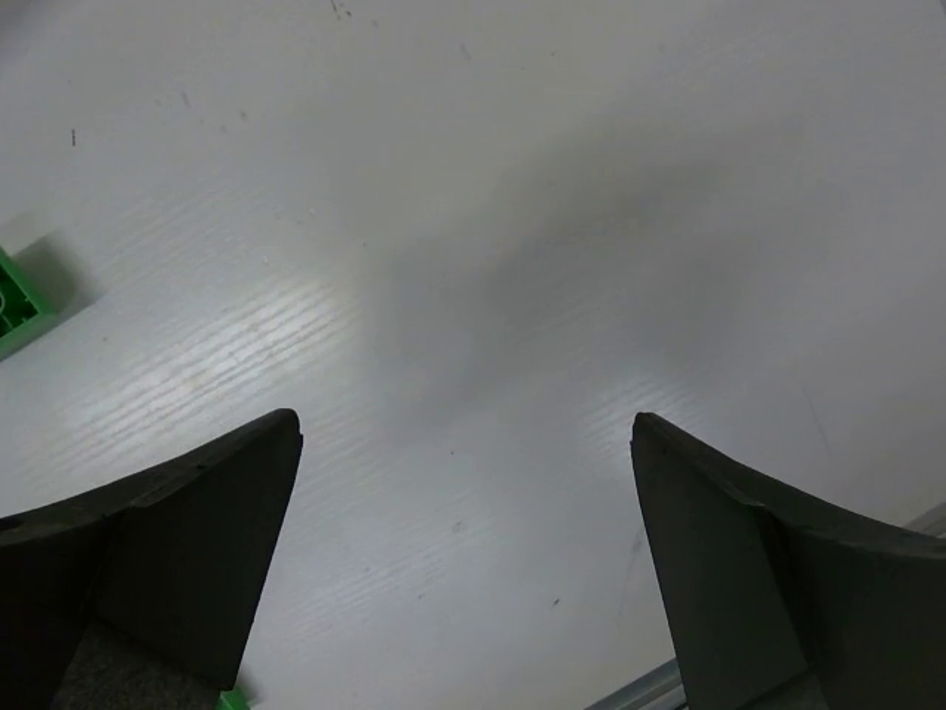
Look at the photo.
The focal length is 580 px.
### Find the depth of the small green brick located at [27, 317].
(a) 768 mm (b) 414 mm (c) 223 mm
(c) 223 mm

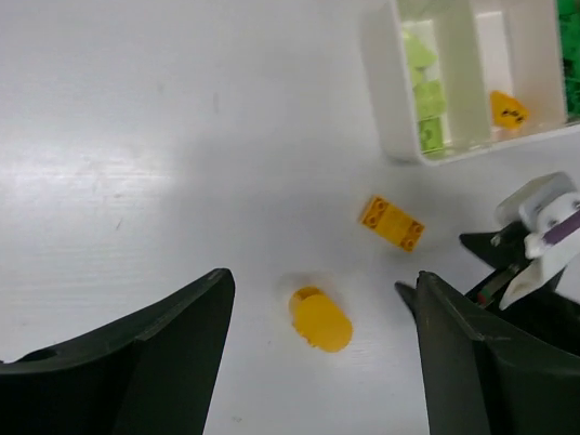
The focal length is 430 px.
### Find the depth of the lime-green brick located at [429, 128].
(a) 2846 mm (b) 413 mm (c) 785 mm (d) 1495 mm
(b) 413 mm

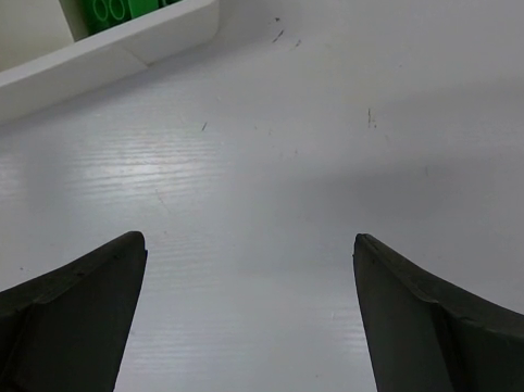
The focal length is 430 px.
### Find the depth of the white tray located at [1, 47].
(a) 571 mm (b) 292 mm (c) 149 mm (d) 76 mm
(b) 292 mm

